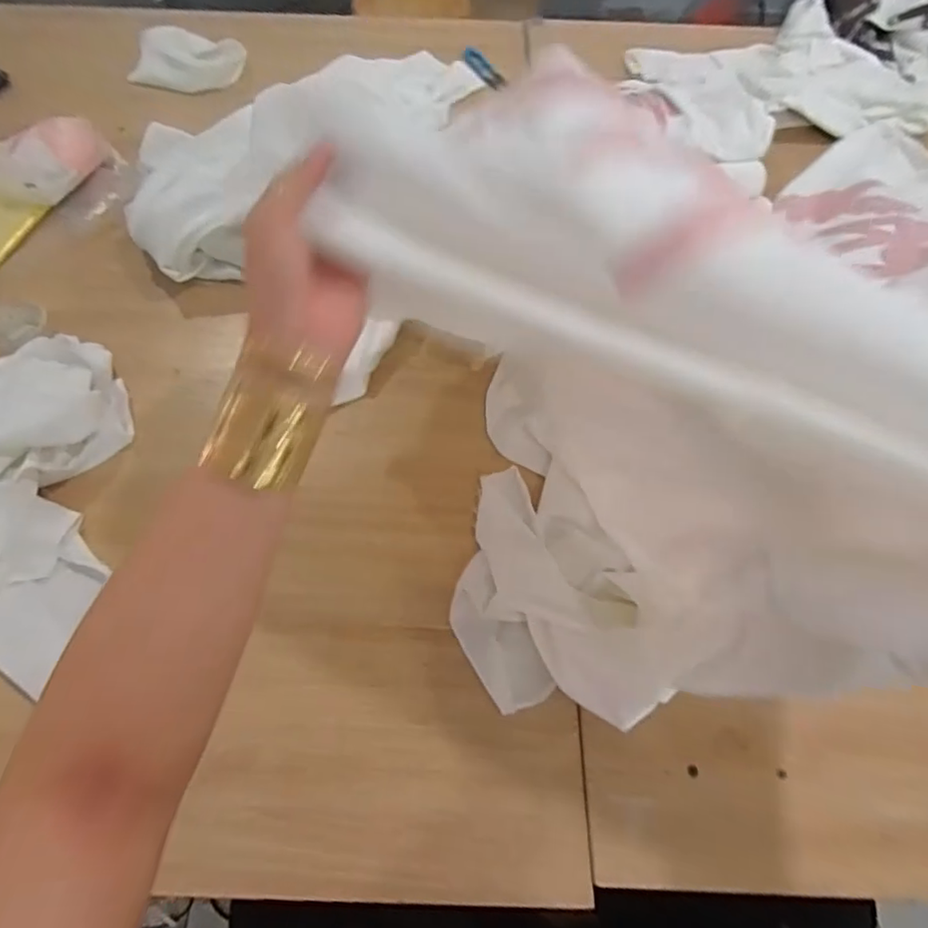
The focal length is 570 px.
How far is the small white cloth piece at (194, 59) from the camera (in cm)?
87.2
